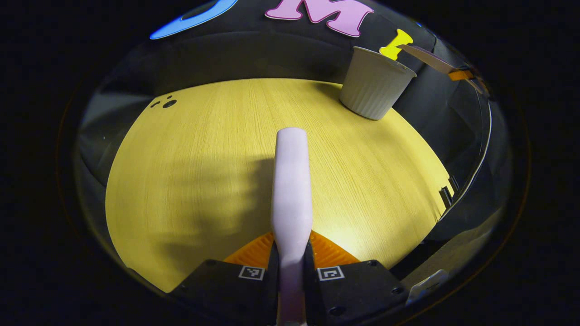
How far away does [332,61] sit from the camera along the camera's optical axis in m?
0.401

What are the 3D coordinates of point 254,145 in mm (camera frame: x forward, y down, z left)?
(257, -45, 65)

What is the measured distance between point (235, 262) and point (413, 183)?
0.406 m

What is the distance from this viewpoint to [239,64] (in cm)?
34.3

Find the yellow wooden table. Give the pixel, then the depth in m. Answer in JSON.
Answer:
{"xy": [195, 172], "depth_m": 0.206}

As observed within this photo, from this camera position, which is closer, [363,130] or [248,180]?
[248,180]

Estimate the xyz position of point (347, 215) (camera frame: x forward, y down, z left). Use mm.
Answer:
(207, 88, -92)

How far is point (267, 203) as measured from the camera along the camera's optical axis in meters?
0.200

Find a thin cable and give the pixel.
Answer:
(485, 149)

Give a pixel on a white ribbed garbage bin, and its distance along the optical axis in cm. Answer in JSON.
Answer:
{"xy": [376, 86], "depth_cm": 29.2}

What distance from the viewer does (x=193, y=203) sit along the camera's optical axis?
0.578 feet

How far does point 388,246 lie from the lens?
17.7 centimetres

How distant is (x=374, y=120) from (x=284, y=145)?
1.365ft

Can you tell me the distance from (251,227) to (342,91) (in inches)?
19.46

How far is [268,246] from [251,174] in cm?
13.9

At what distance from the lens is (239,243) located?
15.8 centimetres

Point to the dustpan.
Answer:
[426,58]

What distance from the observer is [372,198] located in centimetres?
23.1

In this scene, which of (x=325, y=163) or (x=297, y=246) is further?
(x=325, y=163)

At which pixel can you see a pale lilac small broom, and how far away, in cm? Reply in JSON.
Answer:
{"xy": [292, 190], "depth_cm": 12.0}

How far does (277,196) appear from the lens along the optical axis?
119mm

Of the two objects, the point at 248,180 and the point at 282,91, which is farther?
the point at 282,91
